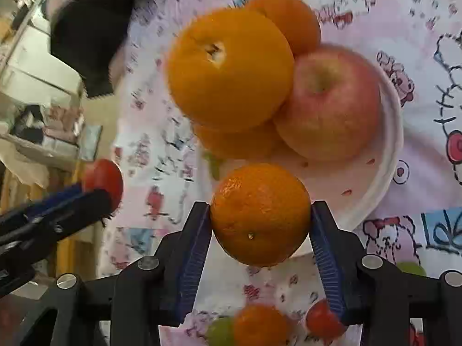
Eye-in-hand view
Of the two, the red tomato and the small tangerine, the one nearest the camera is the small tangerine.
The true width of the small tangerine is 40 millimetres.
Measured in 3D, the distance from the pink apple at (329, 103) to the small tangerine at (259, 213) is 99 millimetres.
